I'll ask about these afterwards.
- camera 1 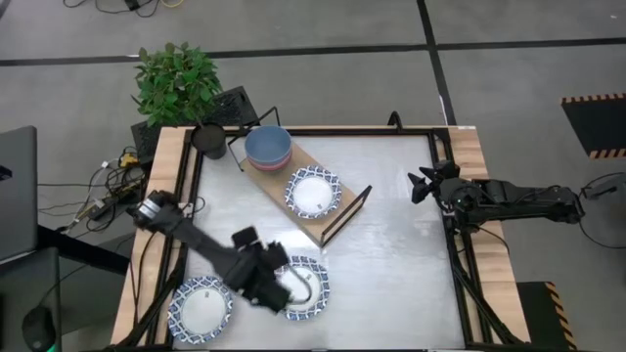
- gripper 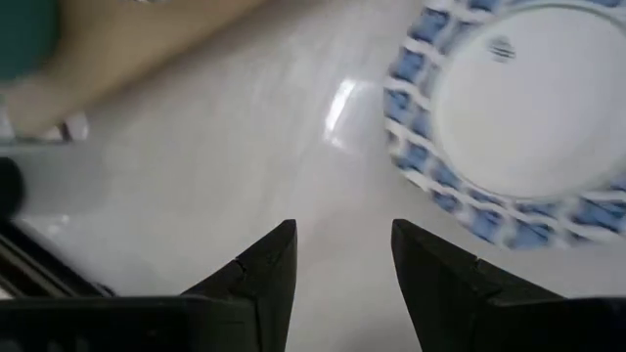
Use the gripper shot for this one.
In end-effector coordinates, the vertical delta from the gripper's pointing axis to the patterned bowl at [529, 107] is 2.8 cm up.
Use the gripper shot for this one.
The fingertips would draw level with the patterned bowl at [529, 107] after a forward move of 12.2 cm.
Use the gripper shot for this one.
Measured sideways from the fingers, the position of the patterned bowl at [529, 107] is 13.6 cm right.
